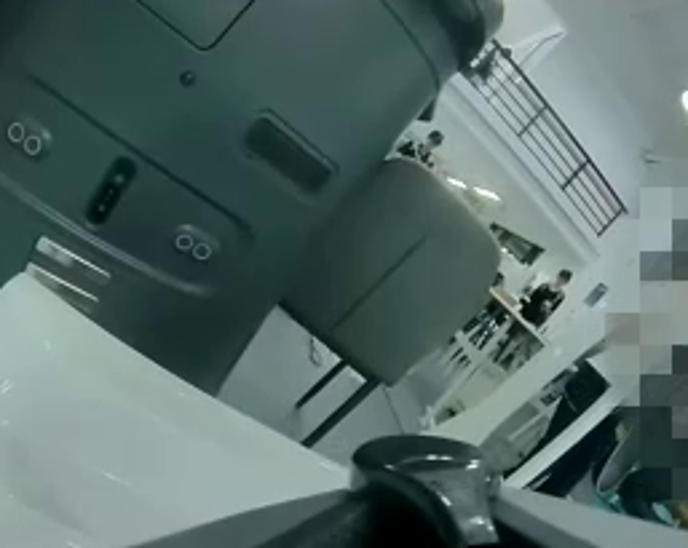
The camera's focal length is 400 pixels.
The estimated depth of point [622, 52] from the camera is fifteen feet.
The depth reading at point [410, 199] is two feet.
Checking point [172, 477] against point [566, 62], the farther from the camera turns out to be point [566, 62].
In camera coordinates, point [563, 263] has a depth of nineteen feet.
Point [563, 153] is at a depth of seventeen feet.
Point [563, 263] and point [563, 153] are six feet apart.
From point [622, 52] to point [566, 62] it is three feet.
